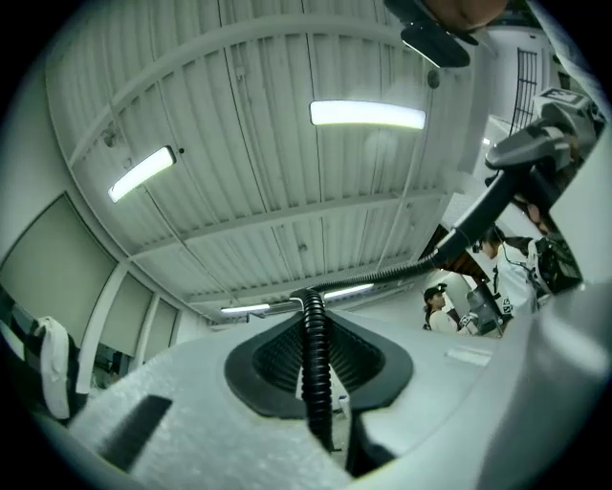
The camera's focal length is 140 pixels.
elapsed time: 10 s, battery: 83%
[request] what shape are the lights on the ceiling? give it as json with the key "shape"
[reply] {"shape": "long rectangular bars"}
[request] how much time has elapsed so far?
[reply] 10 s have elapsed.
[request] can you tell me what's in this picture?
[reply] it's a fisheye view looking up at a pale ribbed ceiling with bright lights, with a black corrugated tube and grey equipment up close and a couple of people off to the right.
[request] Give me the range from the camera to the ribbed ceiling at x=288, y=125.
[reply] 122 centimetres
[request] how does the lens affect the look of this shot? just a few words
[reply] strong fisheye distortion, dark corners
